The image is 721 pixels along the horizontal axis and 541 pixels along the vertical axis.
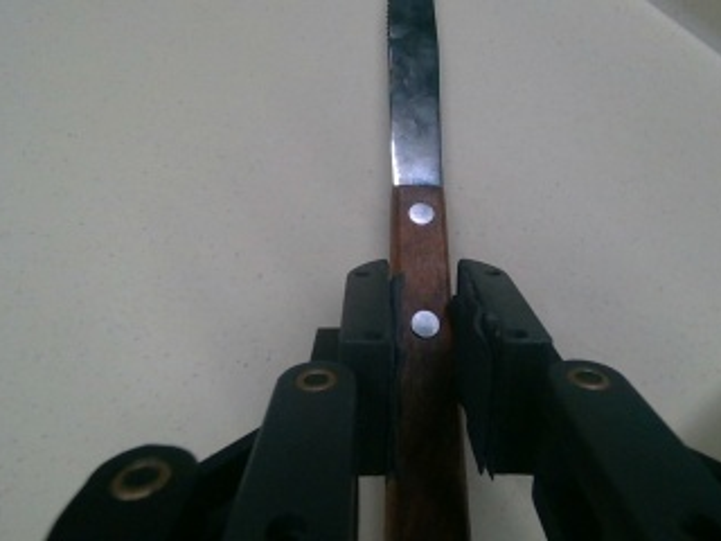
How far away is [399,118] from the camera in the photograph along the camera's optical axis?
13.1 centimetres

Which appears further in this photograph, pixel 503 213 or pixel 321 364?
pixel 503 213

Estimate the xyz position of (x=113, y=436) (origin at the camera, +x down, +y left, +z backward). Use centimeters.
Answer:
(3.5, 5.2, -10.6)

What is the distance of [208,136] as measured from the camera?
0.139 metres

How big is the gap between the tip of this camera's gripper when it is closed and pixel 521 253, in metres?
0.031

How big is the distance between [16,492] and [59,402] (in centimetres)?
1.8

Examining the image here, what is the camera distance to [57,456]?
105 millimetres

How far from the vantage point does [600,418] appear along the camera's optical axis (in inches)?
2.31

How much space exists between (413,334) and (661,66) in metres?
0.127

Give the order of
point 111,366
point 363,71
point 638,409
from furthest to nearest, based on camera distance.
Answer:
point 363,71
point 111,366
point 638,409

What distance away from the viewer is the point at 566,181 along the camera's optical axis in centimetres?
13.2

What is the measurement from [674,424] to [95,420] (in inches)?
4.99

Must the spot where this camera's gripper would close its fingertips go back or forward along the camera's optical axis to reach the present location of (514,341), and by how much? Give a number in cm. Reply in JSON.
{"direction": "back", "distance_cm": 4.3}

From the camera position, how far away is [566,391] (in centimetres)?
6.4

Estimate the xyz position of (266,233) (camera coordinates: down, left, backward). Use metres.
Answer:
(-0.010, 0.024, -0.126)

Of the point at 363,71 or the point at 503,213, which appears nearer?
the point at 503,213

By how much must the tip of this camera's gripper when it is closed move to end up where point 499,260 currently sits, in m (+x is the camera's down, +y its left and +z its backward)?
(-0.009, -0.021, -0.010)

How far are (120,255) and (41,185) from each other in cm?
3.2

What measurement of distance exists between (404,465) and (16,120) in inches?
5.61

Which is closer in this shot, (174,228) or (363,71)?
(174,228)

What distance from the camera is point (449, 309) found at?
93mm

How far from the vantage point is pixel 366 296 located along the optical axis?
0.085 m

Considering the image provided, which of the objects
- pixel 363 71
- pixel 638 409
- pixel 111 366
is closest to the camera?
pixel 638 409

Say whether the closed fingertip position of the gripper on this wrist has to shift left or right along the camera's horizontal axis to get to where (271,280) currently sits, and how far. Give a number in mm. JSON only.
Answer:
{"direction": "left", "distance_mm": 35}

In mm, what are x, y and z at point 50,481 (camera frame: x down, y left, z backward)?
(43, 63, -103)

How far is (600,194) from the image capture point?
0.426 ft

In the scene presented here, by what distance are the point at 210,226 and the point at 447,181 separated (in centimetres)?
6.3
